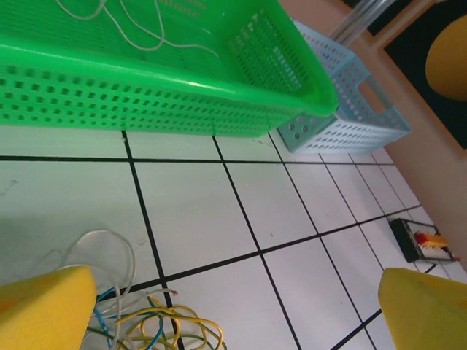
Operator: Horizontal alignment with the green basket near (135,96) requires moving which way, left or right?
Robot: left
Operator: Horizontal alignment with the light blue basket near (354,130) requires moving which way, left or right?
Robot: right
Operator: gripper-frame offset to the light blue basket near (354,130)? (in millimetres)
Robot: 161 millimetres right, 45 millimetres down, 307 millimetres forward
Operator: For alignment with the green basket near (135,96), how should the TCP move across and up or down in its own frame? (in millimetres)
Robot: 66 millimetres left, 35 millimetres up
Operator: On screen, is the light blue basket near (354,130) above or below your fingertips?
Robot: above
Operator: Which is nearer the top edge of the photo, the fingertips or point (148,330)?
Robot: the fingertips
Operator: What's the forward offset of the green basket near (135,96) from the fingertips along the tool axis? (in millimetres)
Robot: 125 millimetres
